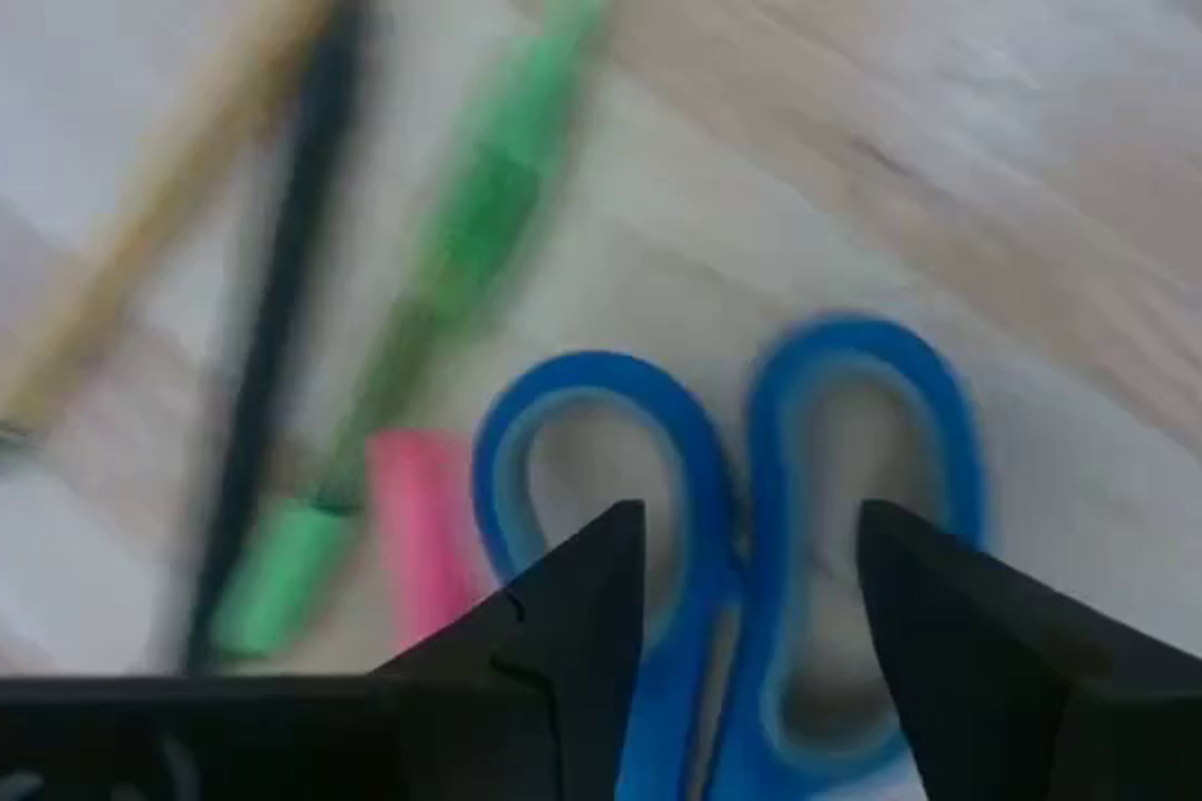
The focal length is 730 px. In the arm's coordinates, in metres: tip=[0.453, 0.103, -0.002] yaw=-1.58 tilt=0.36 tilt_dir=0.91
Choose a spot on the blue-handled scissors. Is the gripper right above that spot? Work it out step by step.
Blue-handled scissors: at (731, 559)
Where the gripper would land: (757, 527)
Offset right in the image ≈ -0.004 m
Offset up in the image ≈ -0.005 m
Image right, in the arm's axes = (cos(yaw), sin(yaw)) = (cos(-1.58), sin(-1.58)) = (-0.009, -1.000)
Image up, in the arm's axes = (-sin(yaw), cos(yaw)) = (1.000, -0.009)
Move = offset right · image right + offset up · image up = -0.004 · (-0.009, -1.000) + (-0.005) · (1.000, -0.009) = (-0.005, 0.004) m
New position = tip + move = (0.453, 0.103) + (-0.005, 0.004) = (0.448, 0.107) m
Distance to move = √((-0.005)² + 0.004²) = 0.006 m
Lined up (within 0.02 m)? 0.006 < 0.02, so yes
